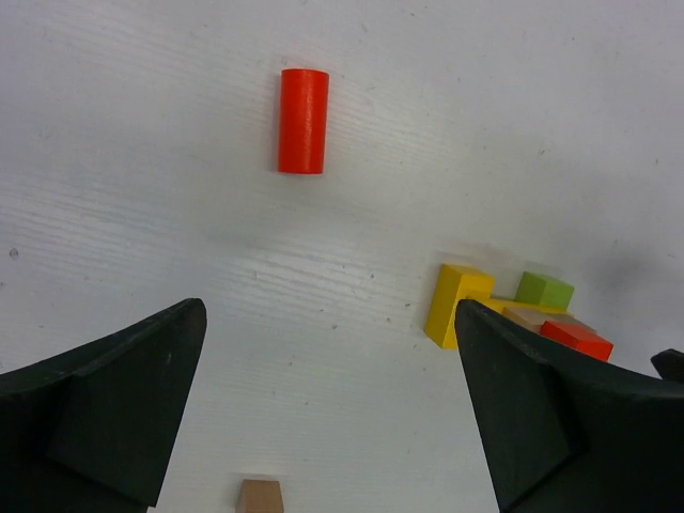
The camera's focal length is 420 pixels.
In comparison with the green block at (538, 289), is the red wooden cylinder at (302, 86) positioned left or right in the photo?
Left.
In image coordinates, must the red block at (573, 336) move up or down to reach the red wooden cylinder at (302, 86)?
Up.
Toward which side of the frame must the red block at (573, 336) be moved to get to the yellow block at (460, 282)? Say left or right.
Left.
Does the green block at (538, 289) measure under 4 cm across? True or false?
True.
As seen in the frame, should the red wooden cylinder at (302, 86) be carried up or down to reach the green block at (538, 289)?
Down.
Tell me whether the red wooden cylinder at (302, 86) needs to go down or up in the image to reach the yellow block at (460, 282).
Down.
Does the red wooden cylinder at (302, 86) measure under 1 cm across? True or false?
False.
